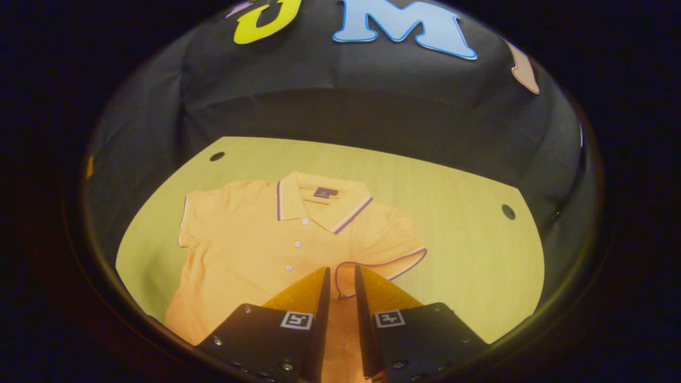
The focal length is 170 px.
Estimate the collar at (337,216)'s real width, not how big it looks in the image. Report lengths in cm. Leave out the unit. 15.2
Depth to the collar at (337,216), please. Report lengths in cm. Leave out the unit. 27.4
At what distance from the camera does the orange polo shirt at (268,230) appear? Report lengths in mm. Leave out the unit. 244
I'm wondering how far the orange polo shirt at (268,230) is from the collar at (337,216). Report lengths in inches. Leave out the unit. 4.5
